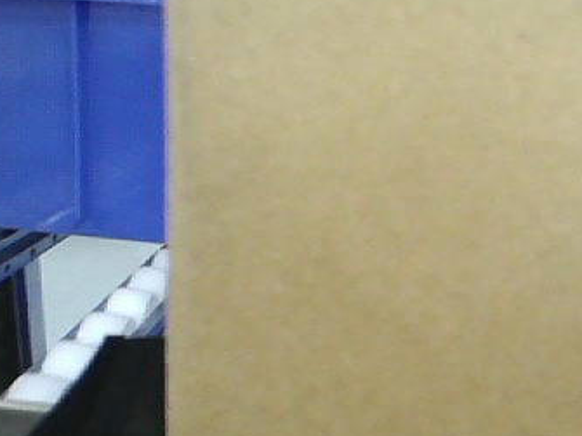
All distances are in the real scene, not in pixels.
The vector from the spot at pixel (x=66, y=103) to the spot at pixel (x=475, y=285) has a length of 52.9 cm.
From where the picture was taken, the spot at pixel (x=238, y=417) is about 9.7 cm away.
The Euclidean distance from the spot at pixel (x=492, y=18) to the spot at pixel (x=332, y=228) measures 2.8 cm.
